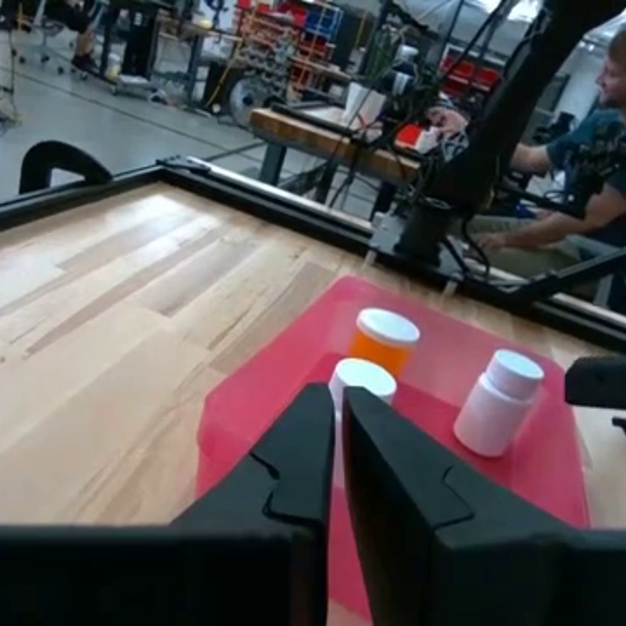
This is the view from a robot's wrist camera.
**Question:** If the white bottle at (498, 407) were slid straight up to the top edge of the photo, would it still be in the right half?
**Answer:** Yes.

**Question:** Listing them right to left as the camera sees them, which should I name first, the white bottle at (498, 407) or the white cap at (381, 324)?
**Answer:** The white bottle.

